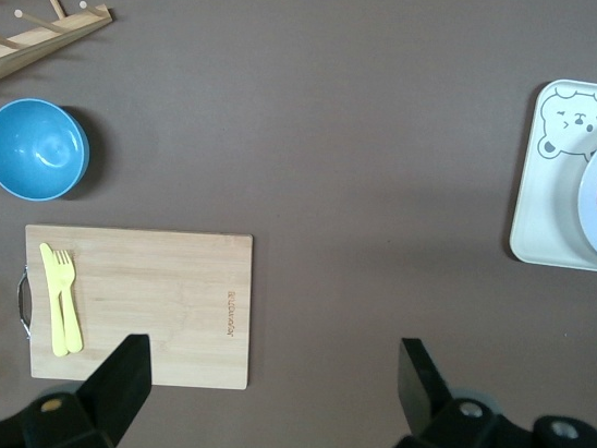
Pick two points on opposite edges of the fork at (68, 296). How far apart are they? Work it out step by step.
Actual size ≈ 15.5 cm
Endpoints: (62, 250), (76, 352)
Size in the image = √((76 - 62)² + (352 - 250)²) = 103 px
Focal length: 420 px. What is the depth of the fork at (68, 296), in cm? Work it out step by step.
Depth = focal length · actual size / size in the image = 420 · 15.5 / 103 = 63.2 cm
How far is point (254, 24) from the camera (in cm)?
58.6
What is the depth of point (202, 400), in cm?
65.4
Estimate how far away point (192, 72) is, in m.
0.594
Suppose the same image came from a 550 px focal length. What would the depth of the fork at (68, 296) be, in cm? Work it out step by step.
Depth = focal length · actual size / size in the image = 550 · 15.5 / 103 = 82.8 cm
